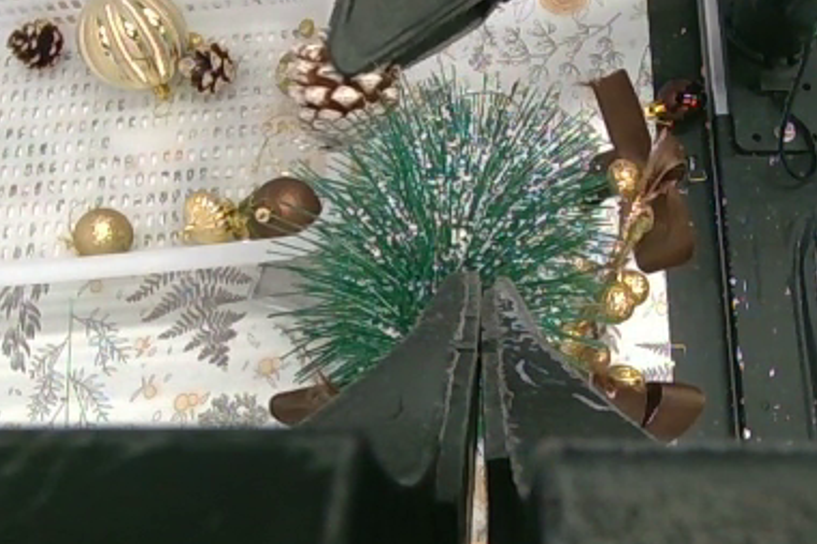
Input: how far is the brown ball at (282, 207) in front of gripper along the direction its pointing
(in meters) No need to be exact.
Output: Around 0.27 m to go.
Input: Which way should the end effector shift to line up with the brown ball at (282, 207), left or right?
Output: Left, that's it.
